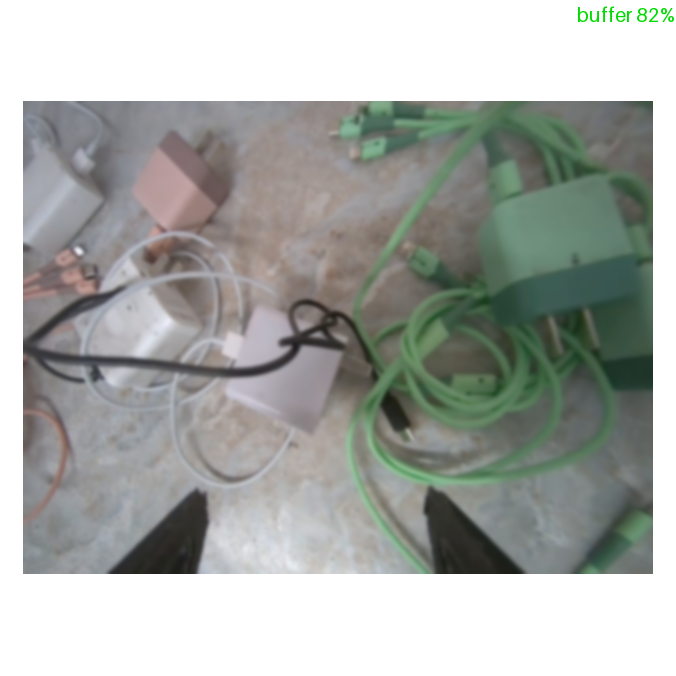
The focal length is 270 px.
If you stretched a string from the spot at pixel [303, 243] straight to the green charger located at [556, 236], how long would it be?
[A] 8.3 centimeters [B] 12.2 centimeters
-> [B] 12.2 centimeters
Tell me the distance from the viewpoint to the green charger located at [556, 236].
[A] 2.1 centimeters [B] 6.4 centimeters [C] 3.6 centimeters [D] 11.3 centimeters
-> [D] 11.3 centimeters
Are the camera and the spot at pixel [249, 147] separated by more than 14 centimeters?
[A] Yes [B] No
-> [A] Yes
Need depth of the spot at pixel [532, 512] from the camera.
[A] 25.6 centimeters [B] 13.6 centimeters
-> [B] 13.6 centimeters
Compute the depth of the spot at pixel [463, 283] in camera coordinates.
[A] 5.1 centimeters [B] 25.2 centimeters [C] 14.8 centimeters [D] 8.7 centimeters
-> [C] 14.8 centimeters
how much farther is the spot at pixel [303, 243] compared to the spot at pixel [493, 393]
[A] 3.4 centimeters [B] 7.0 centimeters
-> [A] 3.4 centimeters
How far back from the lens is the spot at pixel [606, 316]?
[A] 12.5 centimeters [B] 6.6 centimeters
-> [A] 12.5 centimeters
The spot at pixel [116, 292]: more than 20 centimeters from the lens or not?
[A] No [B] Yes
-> [A] No
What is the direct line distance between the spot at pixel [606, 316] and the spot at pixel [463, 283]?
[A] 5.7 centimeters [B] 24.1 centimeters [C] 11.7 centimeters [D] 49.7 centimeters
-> [A] 5.7 centimeters
